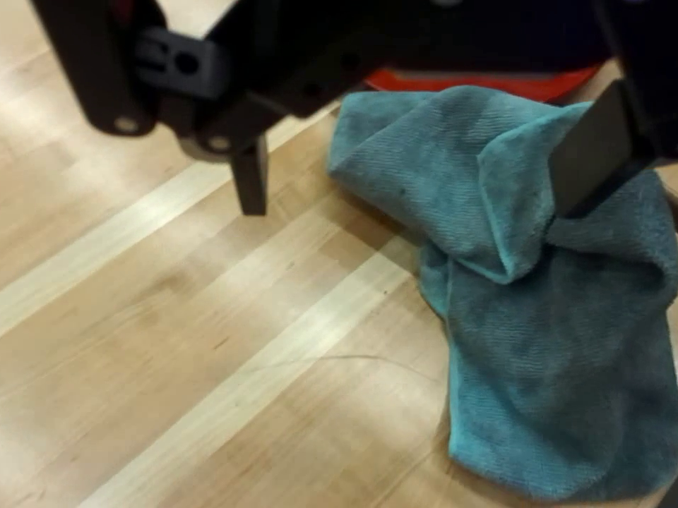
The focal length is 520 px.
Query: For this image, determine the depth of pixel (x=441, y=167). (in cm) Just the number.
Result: 23.0
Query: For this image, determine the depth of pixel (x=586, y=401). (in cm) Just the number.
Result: 21.5
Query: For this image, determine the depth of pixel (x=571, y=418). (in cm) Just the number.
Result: 21.5
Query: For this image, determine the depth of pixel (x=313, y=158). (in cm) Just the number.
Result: 27.3
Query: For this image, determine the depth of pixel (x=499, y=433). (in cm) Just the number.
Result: 21.8
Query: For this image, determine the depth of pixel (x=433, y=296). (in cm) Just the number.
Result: 24.5
